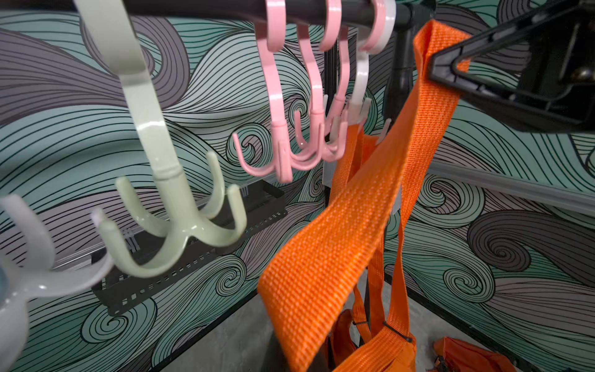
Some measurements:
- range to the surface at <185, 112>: 0.477 m
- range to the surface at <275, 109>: 0.148 m
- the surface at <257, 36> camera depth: 0.137 m
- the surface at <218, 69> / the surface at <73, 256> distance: 0.474 m
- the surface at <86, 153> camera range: 0.389 m
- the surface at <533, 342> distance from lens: 0.539 m
